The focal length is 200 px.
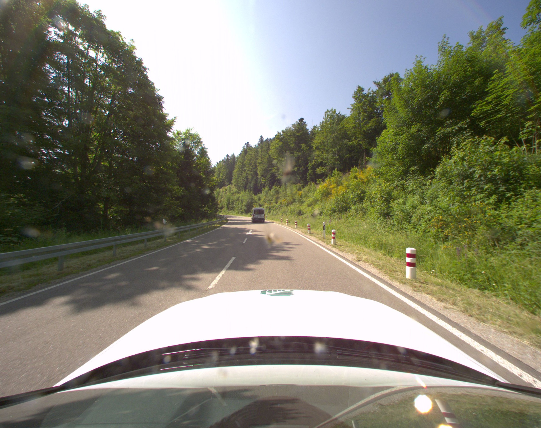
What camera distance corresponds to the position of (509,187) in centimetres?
703

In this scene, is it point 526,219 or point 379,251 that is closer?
point 526,219

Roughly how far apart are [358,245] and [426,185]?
6.00 metres

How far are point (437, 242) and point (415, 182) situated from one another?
7.47 m

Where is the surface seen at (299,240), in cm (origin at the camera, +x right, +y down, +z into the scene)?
(141, 152, 1143)

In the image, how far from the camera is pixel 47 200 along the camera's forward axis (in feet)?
46.6

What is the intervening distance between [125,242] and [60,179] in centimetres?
1322

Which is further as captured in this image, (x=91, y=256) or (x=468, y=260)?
(x=91, y=256)

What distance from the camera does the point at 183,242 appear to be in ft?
38.4

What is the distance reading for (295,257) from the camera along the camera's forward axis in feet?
23.5

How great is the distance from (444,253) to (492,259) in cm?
150

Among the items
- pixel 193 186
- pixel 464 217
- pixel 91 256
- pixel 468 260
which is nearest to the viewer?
pixel 468 260

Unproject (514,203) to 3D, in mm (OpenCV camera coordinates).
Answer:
(7267, -276, 6128)

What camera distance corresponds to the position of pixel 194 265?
6218 mm

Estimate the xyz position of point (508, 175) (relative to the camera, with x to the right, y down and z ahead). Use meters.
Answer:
(7.80, -1.23, 6.75)

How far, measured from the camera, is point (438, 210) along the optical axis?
7.12 m

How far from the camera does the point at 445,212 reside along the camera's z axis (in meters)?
6.98

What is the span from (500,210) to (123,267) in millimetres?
11724

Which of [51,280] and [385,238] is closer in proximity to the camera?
[51,280]

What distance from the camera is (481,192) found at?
7.04 metres

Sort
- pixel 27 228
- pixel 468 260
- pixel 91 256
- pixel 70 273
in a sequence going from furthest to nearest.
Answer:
pixel 27 228
pixel 91 256
pixel 70 273
pixel 468 260

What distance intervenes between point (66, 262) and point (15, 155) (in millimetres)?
12096

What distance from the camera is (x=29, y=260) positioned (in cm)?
486
